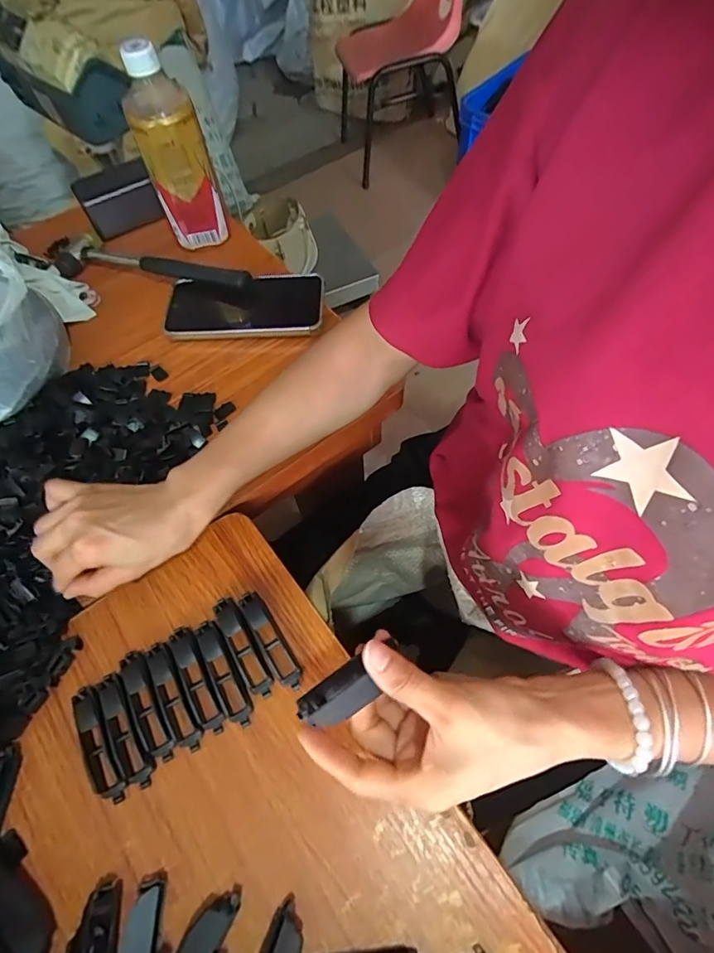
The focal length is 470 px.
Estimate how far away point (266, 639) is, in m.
0.35
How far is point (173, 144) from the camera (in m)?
0.48
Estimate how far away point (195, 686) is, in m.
0.33
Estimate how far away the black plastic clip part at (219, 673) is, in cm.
34.2
